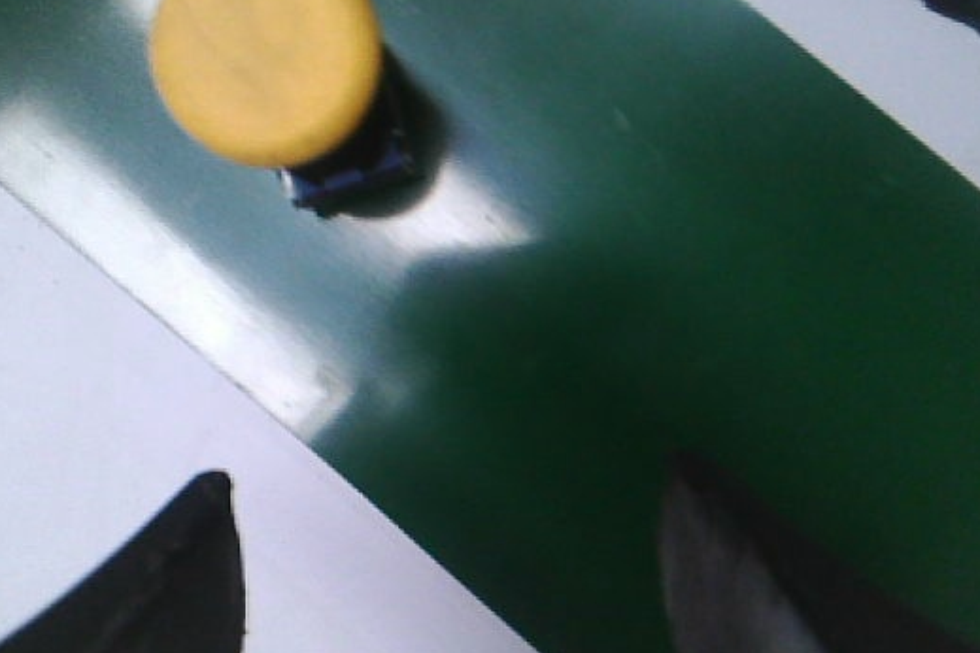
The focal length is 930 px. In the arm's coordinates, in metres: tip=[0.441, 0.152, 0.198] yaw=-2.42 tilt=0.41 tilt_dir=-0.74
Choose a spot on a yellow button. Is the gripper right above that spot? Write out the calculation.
Yellow button: pixel (267, 42)
Going straight down, the gripper lands at: (481, 436)
Error right in the picture ~ -0.029 m
Error up in the picture ~ 0.071 m
Picture right, in the arm's axes = (cos(yaw), sin(yaw)) = (cos(-2.42), sin(-2.42)) = (-0.751, -0.661)
Picture up, in the arm's axes = (-sin(yaw), cos(yaw)) = (0.661, -0.751)
Move = error right * picture right + error up * picture up = -0.029 * (-0.751, -0.661) + 0.071 * (0.661, -0.751) = (0.069, -0.034) m
New position = tip + move = (0.441, 0.152) + (0.069, -0.034) = (0.510, 0.118) m
Length of the move = sqrt(0.069**2 + (-0.034)**2) = 0.077 m
Lined up (within 0.02 m)? 0.077 >= 0.02, so no
